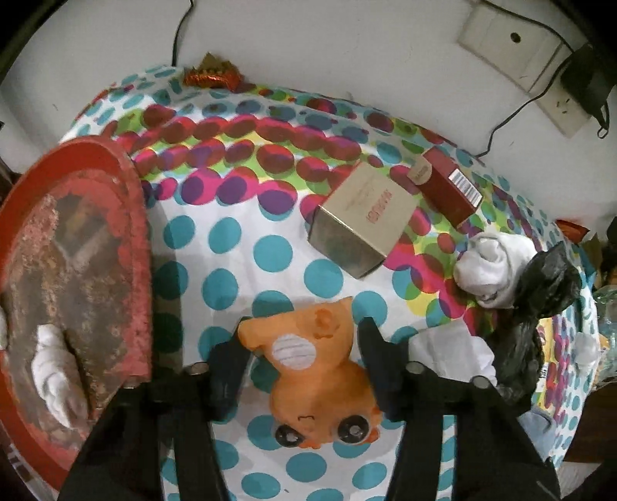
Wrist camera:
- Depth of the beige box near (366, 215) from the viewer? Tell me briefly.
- That's 11.3 cm.
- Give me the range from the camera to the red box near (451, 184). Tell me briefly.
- Looks like 15.1 cm.
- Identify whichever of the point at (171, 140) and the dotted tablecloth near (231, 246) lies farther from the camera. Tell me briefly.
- Looks like the point at (171, 140).
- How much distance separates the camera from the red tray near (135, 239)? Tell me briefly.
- Depth: 9.9 cm.
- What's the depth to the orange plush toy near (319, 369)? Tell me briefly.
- Around 8.9 cm.
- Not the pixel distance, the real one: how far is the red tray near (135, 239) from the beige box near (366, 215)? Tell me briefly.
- About 11.9 cm apart.
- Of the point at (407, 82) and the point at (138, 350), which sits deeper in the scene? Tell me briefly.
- That would be the point at (407, 82).
